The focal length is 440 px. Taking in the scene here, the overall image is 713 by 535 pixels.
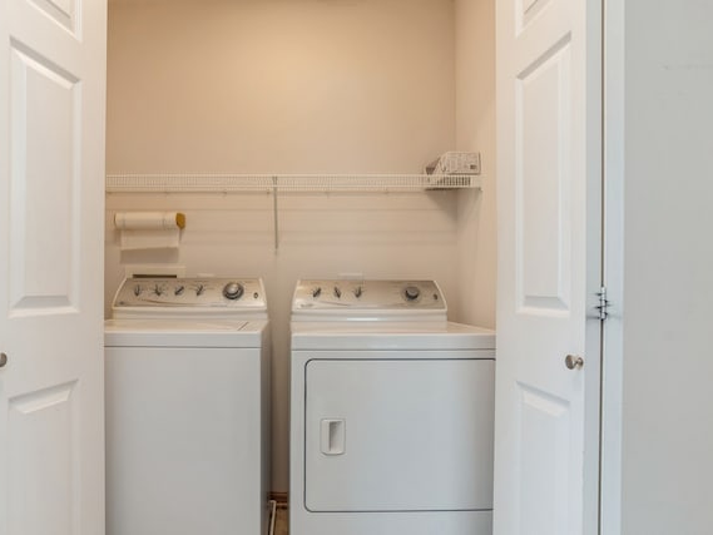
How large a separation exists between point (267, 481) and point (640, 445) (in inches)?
57.6

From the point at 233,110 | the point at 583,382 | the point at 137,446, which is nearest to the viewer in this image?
the point at 583,382

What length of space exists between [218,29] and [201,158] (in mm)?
679

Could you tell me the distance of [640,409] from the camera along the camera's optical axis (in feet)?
2.93

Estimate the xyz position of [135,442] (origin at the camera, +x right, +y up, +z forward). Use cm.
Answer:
(-74, -59, 144)

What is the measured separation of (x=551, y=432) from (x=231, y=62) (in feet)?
7.25

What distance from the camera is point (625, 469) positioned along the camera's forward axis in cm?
89

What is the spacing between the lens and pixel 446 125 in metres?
2.32

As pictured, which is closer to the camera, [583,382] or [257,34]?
[583,382]

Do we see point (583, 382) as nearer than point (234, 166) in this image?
Yes

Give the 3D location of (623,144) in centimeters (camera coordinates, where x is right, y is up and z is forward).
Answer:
(53, 25, 89)

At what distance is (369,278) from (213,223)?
86cm

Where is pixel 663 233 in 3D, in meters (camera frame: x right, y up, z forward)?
(0.62, 0.07, 0.89)

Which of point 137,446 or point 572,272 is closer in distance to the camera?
point 572,272

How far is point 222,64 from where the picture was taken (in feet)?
7.42

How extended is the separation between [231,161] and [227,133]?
0.14 metres

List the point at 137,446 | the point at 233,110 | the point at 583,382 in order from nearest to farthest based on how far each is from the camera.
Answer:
the point at 583,382, the point at 137,446, the point at 233,110

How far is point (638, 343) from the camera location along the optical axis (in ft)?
2.92

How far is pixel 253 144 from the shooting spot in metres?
2.27

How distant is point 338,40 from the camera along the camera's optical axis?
228 centimetres

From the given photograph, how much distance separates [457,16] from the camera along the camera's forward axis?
2.26 m

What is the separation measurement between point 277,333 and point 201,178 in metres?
0.89

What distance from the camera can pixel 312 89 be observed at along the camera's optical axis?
2280mm
